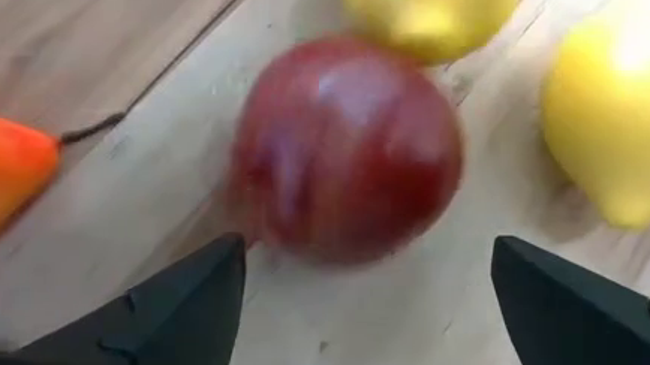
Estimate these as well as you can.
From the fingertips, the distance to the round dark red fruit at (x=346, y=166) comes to 0.026 m.
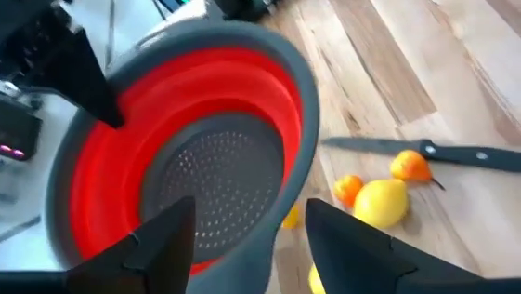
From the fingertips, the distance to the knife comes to 0.275 m.
